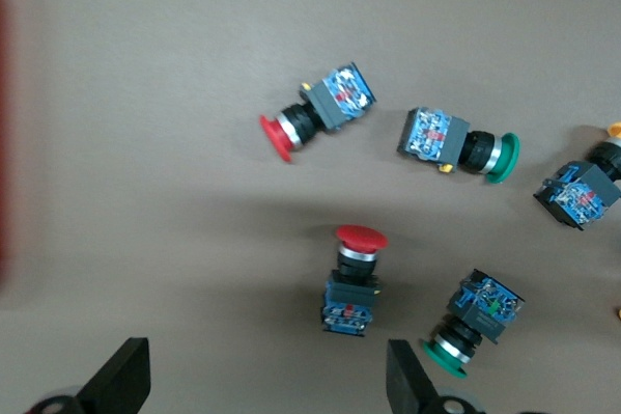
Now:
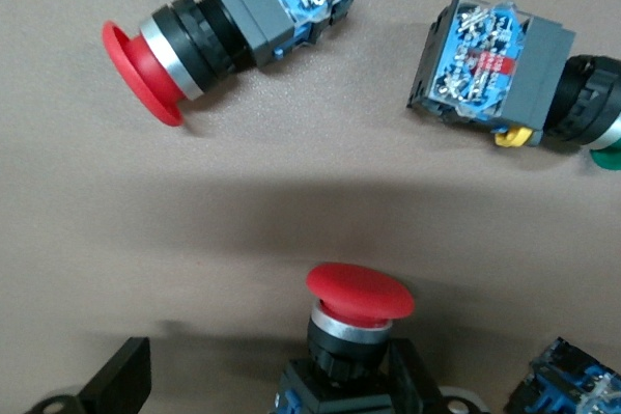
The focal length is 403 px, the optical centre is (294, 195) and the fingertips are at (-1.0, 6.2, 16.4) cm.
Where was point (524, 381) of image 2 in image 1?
[456, 291]
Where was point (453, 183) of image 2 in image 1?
[419, 188]
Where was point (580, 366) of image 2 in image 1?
[480, 279]
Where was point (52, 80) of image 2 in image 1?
[219, 136]
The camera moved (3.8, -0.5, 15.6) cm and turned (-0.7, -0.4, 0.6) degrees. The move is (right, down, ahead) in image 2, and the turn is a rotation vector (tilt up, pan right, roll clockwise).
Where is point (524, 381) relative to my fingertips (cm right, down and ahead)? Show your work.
Match in image 1: (456, 291)
Lens distortion: small
Corrected for the turn = (456, 291) rotated by (0.7, 0.4, -0.6) degrees = (460, 284)
Disparity in y = 284 - 381 = -97 px
Pixels from centre = 284 - 195 = 89 px
Depth = (focal length * move down - pixels from centre * move ahead) / disparity = (403 * (-0.5) - 89 * 15.6) / (-97) = (-201.5 - 1388.4) / (-97) = -1589.9 / (-97) = 16.4 cm
Right of the camera ~ 9.5 cm
Down from the camera ~ 7.7 cm
Offset = (right, down, depth) - fingertips = (9.5, 7.7, 16.4) - (-1.0, 6.2, 16.4) = (10.5, 1.5, 0.0) cm
Would the fingertips close on that exact spot? no
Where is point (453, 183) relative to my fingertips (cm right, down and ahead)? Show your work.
Match in image 1: (419, 188)
Lens distortion: small
Corrected for the turn = (419, 188) rotated by (0.7, 0.4, -0.6) degrees = (422, 182)
Disparity in x = 422 - 453 = -31 px
Pixels from centre = 422 - 294 = 128 px
Depth = (focal length * move right - pixels from centre * move ahead) / disparity = (403 * 3.8 - 128 * 15.6) / (-31) = (1531.4 - 1996.8) / (-31) = -465.4 / (-31) = 15.0 cm
Right of the camera = (x - centre x) * depth / focal length = (453 - 294) * 15.0 / 403 = 5.9 cm
Down from the camera = (y - centre y) * depth / focal length = (183 - 195) * 15.0 / 403 = -0.4 cm
Offset = (right, down, depth) - fingertips = (5.9, -0.4, 15.0) - (-1.0, 6.2, 16.4) = (6.9, -6.6, -1.4) cm
Would the fingertips close on that exact spot? no
